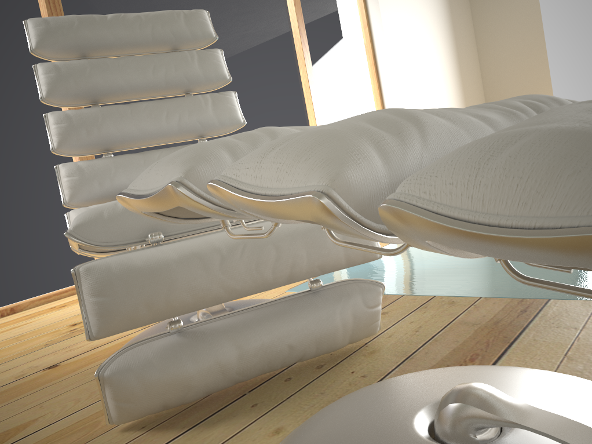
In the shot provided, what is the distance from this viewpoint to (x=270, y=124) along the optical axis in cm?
352

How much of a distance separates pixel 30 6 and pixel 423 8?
3.84 meters

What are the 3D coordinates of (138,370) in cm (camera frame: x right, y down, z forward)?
(-26, 25, 86)

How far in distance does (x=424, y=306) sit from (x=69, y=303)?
5.29ft

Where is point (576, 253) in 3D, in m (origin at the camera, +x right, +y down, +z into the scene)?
(0.11, 0.01, 0.21)

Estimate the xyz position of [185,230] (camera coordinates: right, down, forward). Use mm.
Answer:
(-204, 16, 946)

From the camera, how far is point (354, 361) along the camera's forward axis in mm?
1006

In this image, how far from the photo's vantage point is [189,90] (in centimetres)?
161

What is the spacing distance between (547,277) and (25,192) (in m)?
2.13

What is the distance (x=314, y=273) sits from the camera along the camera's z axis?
96 centimetres

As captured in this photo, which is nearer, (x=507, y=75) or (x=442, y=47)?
(x=442, y=47)

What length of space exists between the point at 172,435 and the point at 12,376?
72cm

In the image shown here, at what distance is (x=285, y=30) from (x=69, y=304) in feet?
8.14

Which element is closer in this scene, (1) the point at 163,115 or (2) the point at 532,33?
(1) the point at 163,115

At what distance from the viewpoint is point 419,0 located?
499cm

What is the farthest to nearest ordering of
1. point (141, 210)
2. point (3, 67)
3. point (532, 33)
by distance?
point (532, 33) → point (3, 67) → point (141, 210)

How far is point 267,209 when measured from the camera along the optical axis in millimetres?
343

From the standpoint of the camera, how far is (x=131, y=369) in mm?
855

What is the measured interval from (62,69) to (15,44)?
1135 millimetres

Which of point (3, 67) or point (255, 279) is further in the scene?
point (3, 67)

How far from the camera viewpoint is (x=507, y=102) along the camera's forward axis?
541mm

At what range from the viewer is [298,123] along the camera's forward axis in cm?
374

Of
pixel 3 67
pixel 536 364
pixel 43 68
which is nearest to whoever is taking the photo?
pixel 536 364
